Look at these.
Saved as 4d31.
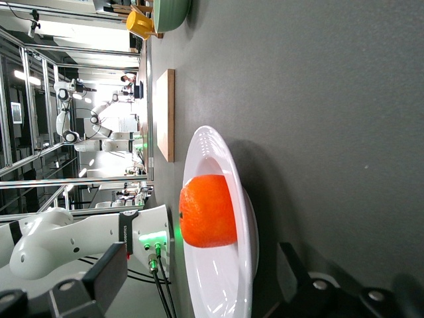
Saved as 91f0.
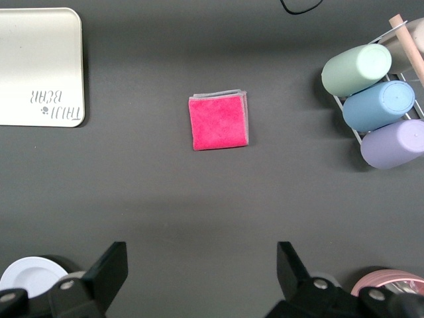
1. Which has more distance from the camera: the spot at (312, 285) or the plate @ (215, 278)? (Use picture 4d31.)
the plate @ (215, 278)
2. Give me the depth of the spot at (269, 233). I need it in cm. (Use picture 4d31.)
20.8 centimetres
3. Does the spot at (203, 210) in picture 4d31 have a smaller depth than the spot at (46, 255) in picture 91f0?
yes
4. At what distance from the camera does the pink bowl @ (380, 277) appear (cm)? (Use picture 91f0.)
52.8 centimetres
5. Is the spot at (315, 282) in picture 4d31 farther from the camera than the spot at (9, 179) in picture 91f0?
no
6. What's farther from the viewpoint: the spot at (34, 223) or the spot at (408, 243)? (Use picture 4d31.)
the spot at (34, 223)
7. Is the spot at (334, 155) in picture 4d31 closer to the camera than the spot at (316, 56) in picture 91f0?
yes
